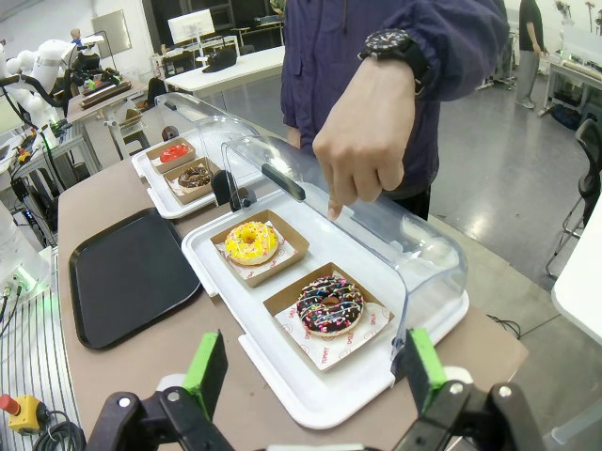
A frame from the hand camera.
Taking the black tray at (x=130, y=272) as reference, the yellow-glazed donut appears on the right side in the photo.
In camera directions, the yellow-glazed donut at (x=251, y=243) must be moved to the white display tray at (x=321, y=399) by 104 mm to the right, 181 mm down and 201 mm back.
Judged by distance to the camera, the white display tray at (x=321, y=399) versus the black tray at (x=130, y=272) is closer.
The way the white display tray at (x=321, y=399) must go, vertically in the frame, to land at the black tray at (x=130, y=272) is up.
